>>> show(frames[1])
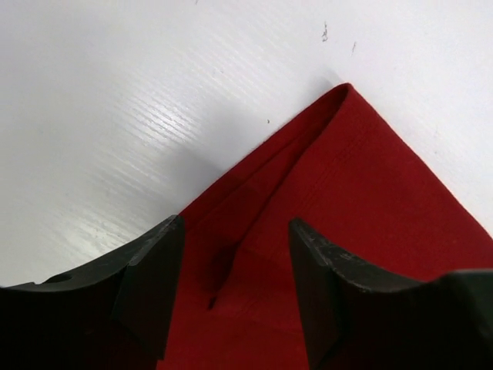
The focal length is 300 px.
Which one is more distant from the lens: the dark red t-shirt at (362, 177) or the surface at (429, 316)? The dark red t-shirt at (362, 177)
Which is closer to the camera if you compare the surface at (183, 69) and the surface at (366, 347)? The surface at (366, 347)
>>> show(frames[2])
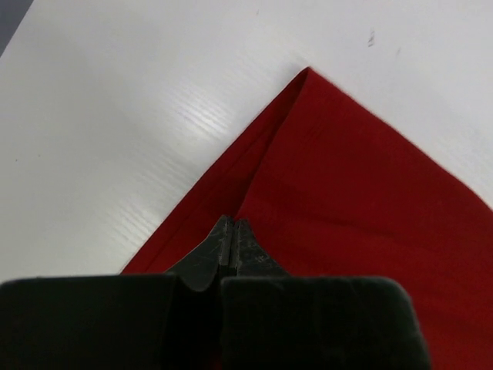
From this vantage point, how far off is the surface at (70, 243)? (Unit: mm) 198 mm
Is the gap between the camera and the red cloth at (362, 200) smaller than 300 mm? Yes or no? Yes
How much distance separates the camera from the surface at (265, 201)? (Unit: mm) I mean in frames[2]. 187 mm
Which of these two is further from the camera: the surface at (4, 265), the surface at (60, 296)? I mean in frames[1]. The surface at (4, 265)
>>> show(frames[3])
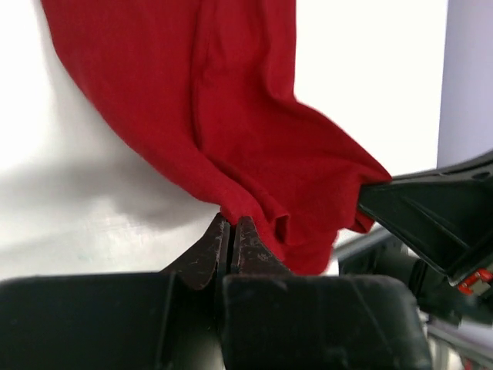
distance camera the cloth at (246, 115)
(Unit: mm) 241 mm
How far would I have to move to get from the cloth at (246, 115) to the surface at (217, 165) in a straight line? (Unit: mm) 53 mm
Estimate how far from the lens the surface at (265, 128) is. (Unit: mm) 242 mm
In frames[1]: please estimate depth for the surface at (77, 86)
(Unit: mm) 156 mm
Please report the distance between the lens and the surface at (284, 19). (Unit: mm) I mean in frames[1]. 167 mm
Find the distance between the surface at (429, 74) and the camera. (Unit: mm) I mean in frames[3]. 540 mm
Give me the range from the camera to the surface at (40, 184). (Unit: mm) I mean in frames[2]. 193 mm
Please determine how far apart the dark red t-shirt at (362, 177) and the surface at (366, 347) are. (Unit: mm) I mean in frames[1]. 135 mm
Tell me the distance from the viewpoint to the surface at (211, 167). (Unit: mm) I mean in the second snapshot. 191 mm
